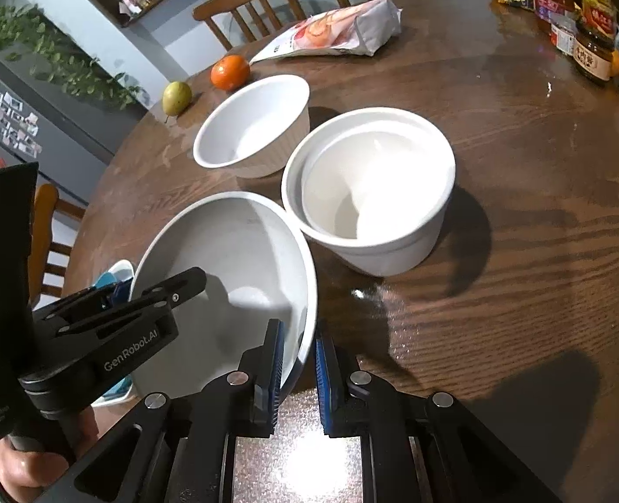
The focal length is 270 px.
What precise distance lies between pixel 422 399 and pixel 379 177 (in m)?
0.123

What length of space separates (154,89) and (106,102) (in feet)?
0.844

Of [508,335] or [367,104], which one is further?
[367,104]

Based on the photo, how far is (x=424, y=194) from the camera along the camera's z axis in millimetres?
125

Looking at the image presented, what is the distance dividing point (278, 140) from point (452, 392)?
18.9 centimetres

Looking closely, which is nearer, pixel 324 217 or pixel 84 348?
pixel 84 348

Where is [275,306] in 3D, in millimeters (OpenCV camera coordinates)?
(-21, 35, 166)

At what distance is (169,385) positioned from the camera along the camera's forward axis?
0.139 meters

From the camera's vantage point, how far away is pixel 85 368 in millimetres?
66

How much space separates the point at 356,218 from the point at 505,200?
0.338ft

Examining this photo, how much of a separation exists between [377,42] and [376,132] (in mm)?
206

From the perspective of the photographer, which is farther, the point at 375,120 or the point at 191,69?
the point at 191,69

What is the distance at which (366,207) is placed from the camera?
0.549 feet

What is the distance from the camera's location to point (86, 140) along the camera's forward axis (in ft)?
2.642

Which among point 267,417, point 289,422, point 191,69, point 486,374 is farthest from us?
point 191,69

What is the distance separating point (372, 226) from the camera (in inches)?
6.37

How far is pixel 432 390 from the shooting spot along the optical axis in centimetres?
11.8

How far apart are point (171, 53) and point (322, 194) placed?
4.851 ft

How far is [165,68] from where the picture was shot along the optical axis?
0.969 meters

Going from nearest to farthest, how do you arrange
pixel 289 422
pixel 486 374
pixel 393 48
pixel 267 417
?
pixel 267 417 → pixel 486 374 → pixel 289 422 → pixel 393 48

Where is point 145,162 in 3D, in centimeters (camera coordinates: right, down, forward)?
(-27.0, -15.1, 37.2)

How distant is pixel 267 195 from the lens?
0.712ft

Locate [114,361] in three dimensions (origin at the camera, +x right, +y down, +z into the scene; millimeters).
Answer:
(-77, 43, 80)
